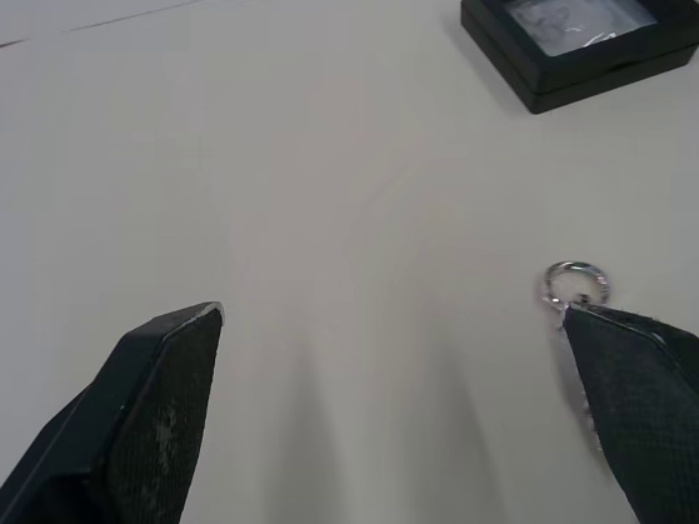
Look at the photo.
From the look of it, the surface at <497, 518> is 114 mm from the camera.
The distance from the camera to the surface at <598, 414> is 86 mm.
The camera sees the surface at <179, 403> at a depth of 75 mm.
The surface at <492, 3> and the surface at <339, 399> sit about 164 mm from each other.
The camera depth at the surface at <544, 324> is 139 mm.
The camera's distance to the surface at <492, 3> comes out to 196 mm.
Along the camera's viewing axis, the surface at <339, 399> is 135 mm out.
